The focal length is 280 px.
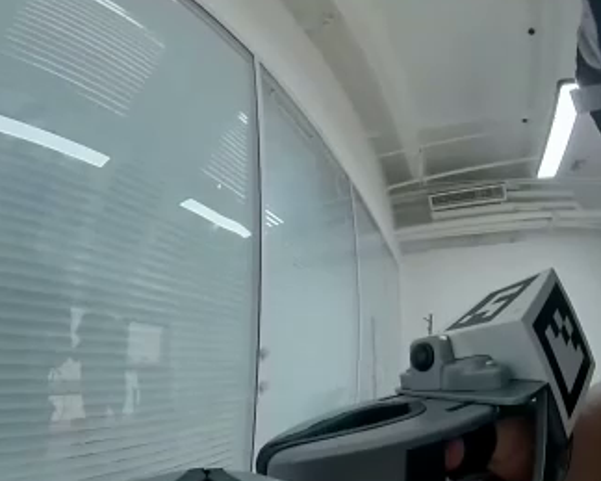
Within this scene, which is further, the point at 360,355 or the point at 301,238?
the point at 360,355

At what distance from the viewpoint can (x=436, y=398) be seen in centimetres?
15.2

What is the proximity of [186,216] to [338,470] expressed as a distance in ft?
2.039

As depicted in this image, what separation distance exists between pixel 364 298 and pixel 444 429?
1871mm

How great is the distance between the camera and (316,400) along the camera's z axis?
1034 millimetres

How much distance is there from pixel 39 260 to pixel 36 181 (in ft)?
0.451

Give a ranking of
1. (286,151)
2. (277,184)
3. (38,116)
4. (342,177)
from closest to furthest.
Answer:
(38,116)
(277,184)
(286,151)
(342,177)

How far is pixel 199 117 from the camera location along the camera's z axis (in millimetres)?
763

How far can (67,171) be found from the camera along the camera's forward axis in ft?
1.285

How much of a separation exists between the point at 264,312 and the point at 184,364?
0.323m

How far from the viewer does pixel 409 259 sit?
399.7 centimetres

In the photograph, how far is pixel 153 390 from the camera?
16.79 inches

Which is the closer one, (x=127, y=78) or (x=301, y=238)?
(x=127, y=78)

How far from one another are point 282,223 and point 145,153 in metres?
0.554

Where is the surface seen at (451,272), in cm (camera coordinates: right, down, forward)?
(197.9, 31.5, 374.3)

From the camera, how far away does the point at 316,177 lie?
4.802 feet

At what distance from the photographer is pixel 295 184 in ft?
3.973

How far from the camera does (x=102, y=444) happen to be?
30.1 centimetres

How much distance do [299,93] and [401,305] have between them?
296.8cm

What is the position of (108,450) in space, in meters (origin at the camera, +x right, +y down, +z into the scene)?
(-0.312, 0.348, 0.306)

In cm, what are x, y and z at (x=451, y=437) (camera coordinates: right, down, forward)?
(7.0, 7.5, 10.0)

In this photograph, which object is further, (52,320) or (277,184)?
(277,184)

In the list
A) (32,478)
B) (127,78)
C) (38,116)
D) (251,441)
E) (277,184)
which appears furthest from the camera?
(277,184)
